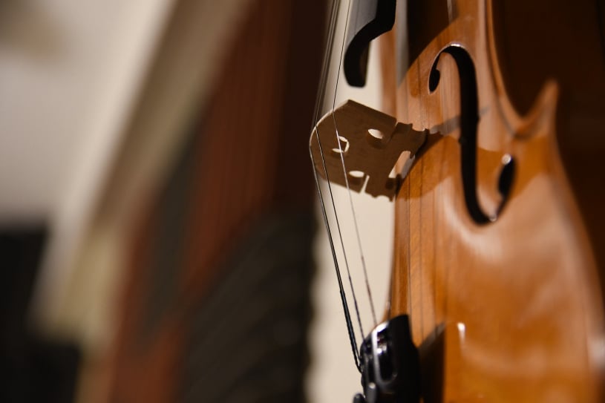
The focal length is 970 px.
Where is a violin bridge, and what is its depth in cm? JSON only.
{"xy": [361, 148], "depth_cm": 31.0}
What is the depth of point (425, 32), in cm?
31.6
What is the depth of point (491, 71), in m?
0.278
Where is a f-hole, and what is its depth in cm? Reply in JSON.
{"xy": [471, 135], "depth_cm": 28.0}
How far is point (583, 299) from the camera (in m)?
0.223
